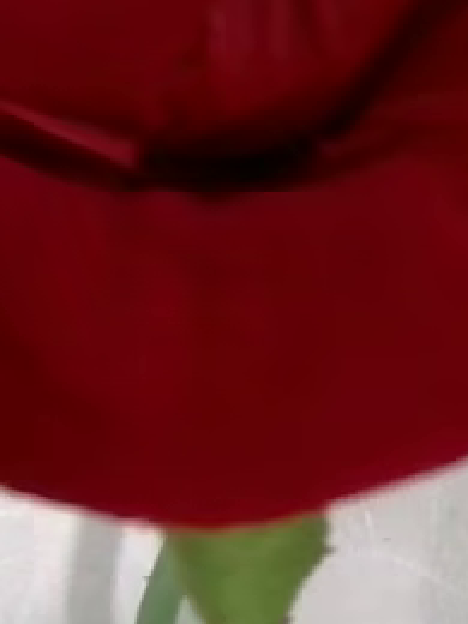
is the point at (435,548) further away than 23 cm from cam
No.
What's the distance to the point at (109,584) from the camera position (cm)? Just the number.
10.4
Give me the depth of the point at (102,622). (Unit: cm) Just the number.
10.5
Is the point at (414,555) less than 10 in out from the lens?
Yes.
